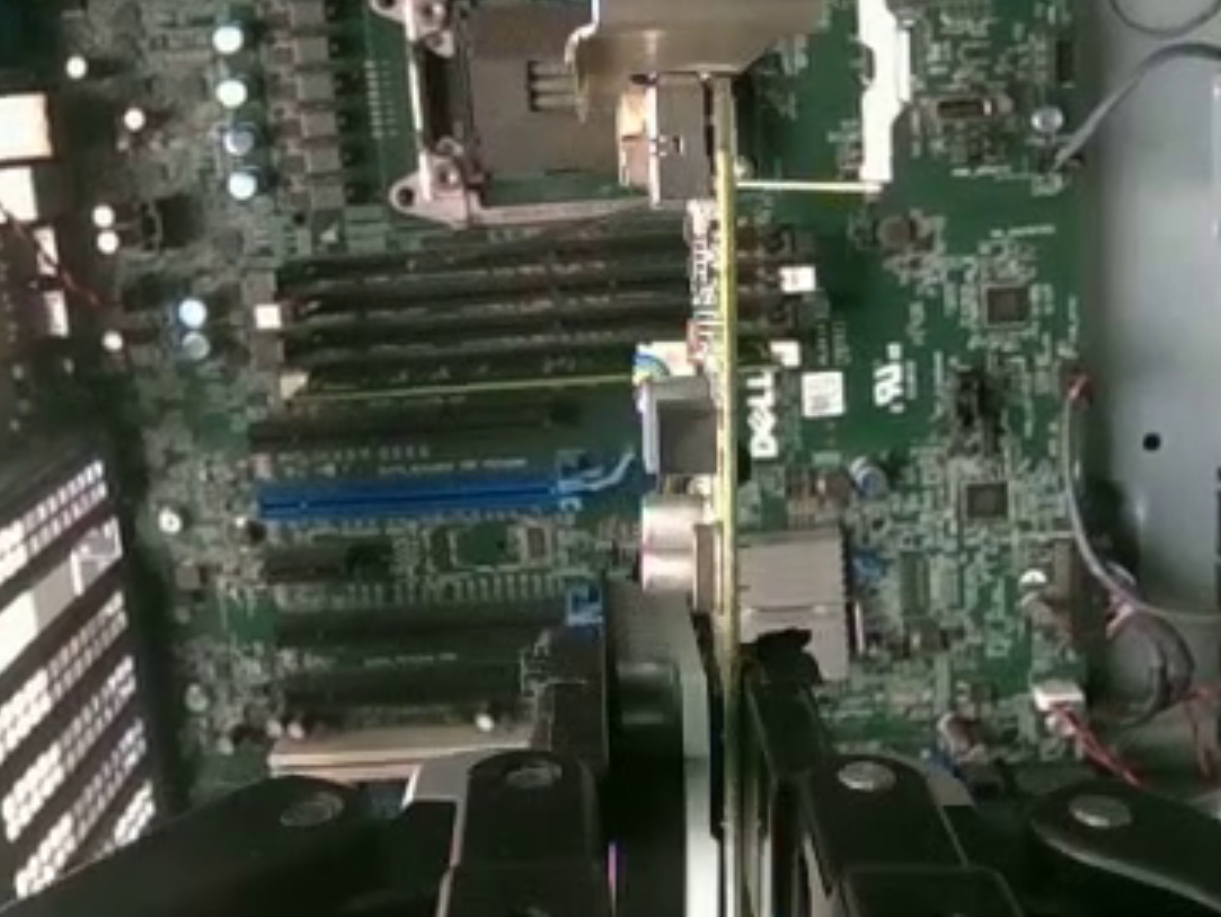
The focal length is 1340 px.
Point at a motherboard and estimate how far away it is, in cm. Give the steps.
Pixel: (478, 340)
Endpoints: (61, 280), (1078, 230)
Span in pixels = √((1078 - 61)² + (280 - 230)²) = 1018 px
Real span ≈ 29.2 cm
Depth = focal length · real span / span in pixels = 1340 · 29.2 / 1018 = 38.4 cm
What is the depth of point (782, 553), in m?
0.391
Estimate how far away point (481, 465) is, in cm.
39.4
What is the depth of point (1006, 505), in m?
0.392
